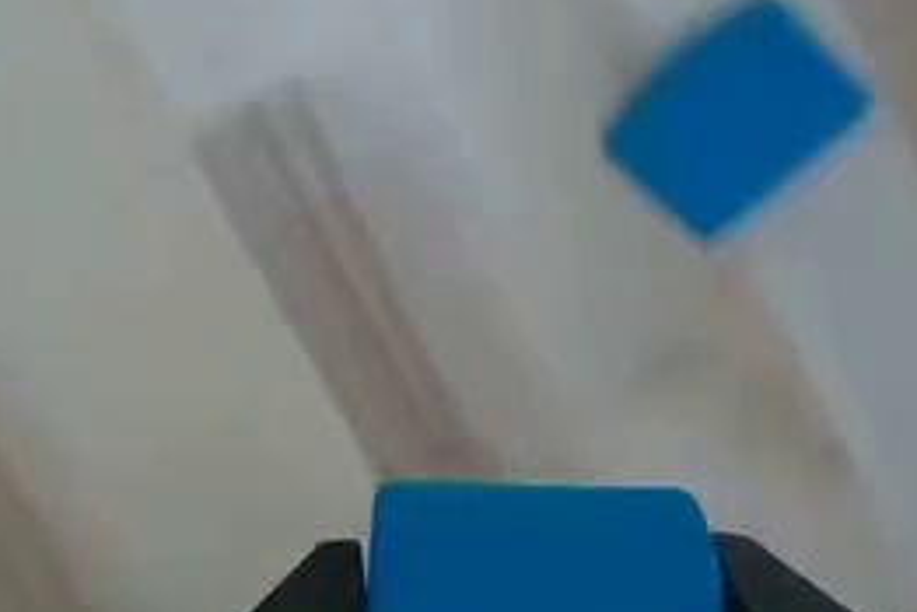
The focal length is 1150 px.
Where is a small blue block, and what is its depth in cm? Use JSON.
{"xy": [747, 99], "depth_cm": 22.6}
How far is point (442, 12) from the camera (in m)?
0.214
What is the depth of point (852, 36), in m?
0.239
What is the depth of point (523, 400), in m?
0.222
